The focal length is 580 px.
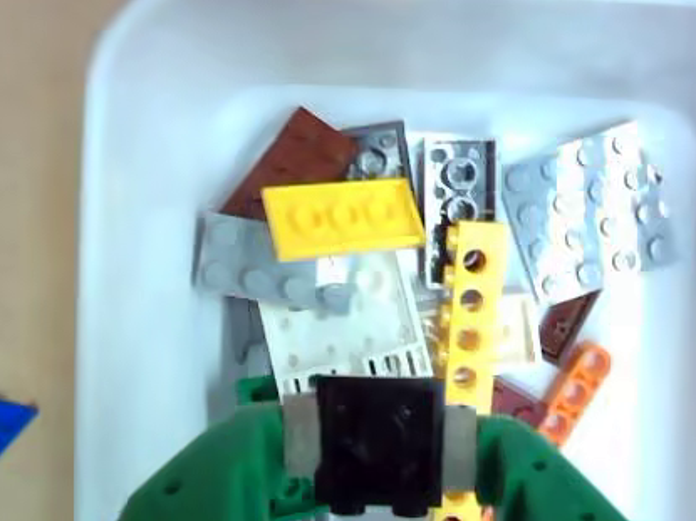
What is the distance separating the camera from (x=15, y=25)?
0.20 meters

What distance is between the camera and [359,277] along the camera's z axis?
0.578 feet

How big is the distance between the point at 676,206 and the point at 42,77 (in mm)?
216

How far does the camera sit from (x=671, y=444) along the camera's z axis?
0.651ft

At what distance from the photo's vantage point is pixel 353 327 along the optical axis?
17.7 cm

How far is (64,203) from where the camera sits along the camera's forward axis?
200mm

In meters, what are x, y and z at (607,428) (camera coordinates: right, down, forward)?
(0.089, 0.058, 0.201)

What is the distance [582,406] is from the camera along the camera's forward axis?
0.625ft

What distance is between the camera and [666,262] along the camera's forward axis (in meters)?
0.19

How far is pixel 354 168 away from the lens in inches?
7.31

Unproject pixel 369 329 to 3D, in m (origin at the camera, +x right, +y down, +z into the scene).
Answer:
(0.007, 0.021, 0.177)

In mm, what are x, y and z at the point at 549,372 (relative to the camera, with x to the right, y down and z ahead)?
(68, 38, 196)

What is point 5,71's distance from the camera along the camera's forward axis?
19.6 centimetres

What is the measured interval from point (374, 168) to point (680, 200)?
0.10m

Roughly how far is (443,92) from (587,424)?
0.401 feet

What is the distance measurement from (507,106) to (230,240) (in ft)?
0.33
